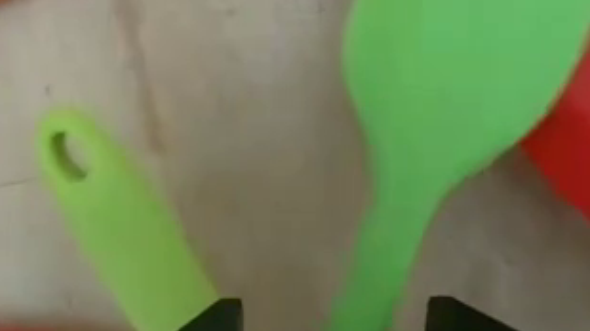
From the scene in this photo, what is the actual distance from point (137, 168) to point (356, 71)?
58mm

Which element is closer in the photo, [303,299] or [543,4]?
[543,4]

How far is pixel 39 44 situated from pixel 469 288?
114mm

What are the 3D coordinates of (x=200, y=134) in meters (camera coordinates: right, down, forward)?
(-0.022, -0.007, 0.141)

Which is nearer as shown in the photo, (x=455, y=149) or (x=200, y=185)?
(x=455, y=149)

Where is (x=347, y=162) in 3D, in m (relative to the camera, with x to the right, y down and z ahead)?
(0.012, 0.000, 0.141)

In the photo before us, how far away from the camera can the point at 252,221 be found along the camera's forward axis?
0.472 ft

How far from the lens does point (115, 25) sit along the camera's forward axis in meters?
0.14

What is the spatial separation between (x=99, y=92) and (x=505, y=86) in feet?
0.28

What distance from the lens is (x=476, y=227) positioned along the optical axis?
143mm

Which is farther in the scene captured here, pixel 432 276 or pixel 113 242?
pixel 432 276

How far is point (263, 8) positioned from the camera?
13.7cm

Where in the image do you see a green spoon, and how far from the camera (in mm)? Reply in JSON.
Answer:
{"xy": [480, 2], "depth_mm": 107}

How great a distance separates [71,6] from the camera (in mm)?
137

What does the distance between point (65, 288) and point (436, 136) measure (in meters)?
0.10

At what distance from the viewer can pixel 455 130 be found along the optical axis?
11.2cm

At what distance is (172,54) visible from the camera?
139mm

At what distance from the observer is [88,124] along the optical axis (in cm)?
12.2
